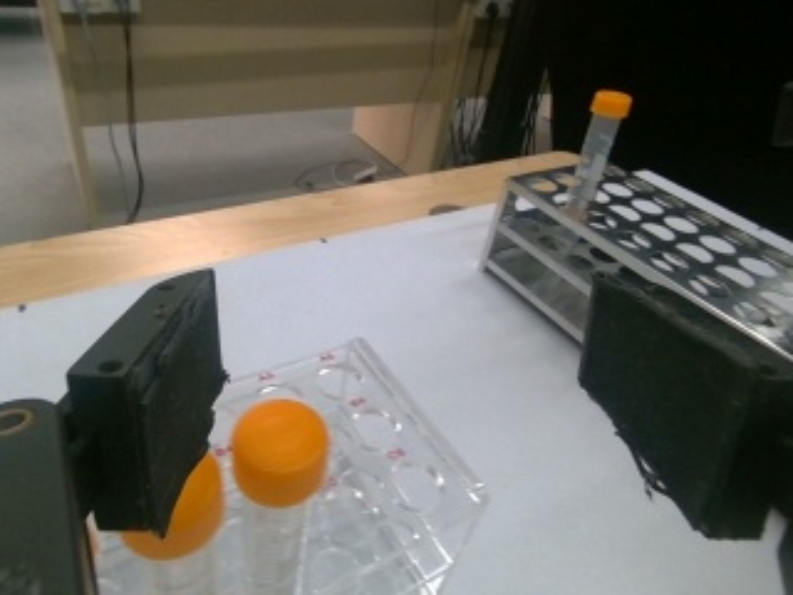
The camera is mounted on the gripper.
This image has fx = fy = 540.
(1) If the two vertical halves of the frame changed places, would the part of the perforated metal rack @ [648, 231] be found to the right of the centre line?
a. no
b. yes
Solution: a
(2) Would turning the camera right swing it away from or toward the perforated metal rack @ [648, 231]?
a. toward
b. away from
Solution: a
